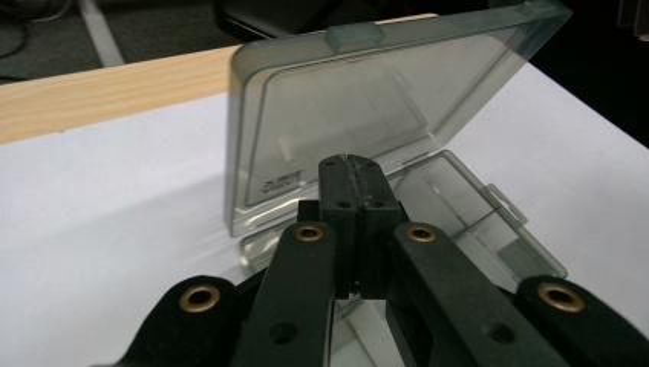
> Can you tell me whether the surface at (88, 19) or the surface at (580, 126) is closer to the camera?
the surface at (580, 126)
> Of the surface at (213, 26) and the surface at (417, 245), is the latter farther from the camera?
no
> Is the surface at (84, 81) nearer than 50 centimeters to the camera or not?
yes
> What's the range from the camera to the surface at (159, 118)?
approx. 29.3 centimeters
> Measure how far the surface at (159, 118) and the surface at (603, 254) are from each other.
approx. 42.9 centimeters
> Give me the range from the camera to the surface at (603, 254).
approx. 31.1 centimeters
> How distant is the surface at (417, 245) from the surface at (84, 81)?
approx. 38.2 centimeters
